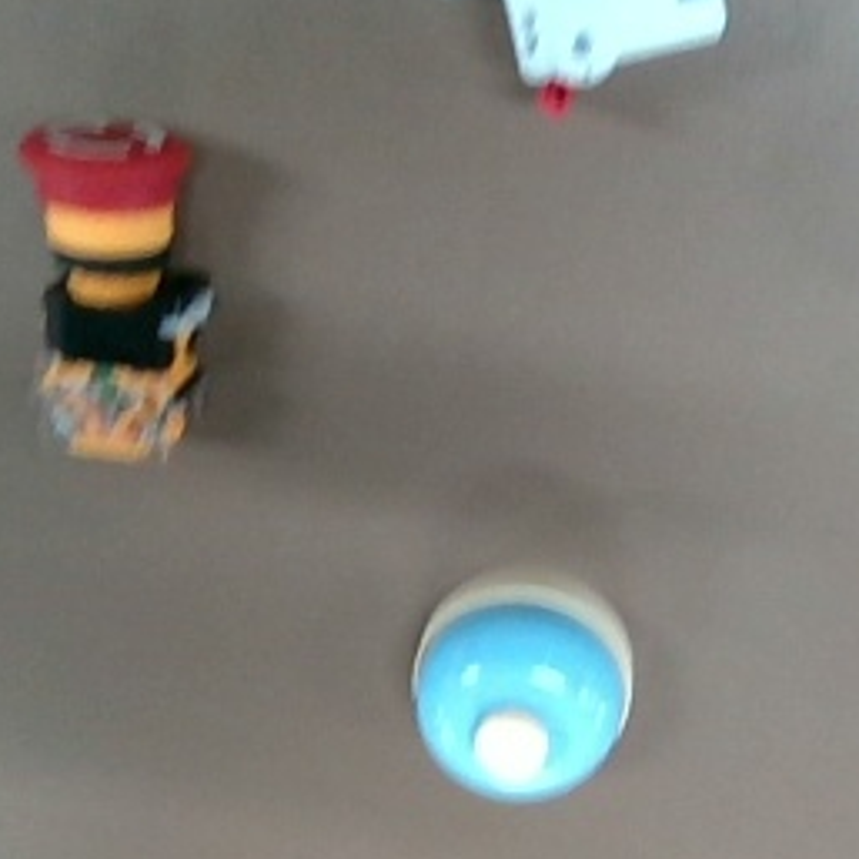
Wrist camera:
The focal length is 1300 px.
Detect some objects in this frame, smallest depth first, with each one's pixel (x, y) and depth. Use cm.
- red mushroom push button: [121, 369]; 32.1 cm
- blue round push light: [523, 683]; 35.0 cm

